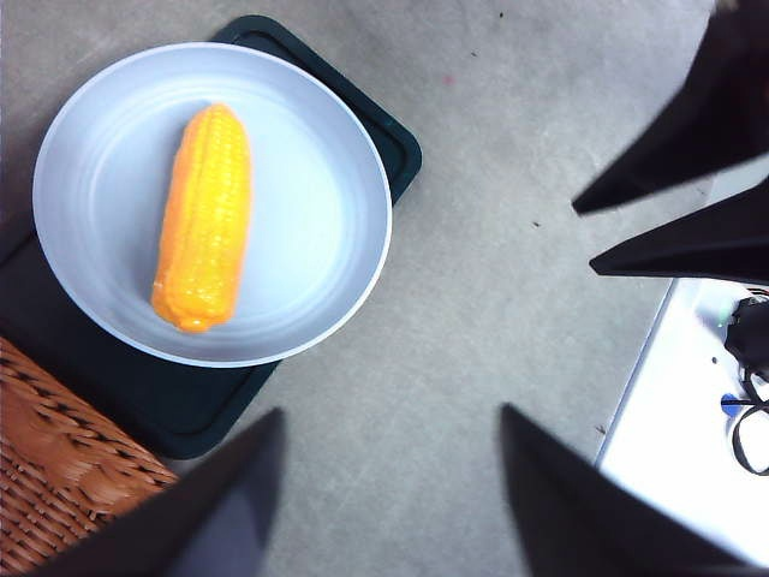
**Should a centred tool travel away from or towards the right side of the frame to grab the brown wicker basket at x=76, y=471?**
away from

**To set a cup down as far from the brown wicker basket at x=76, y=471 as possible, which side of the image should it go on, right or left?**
right

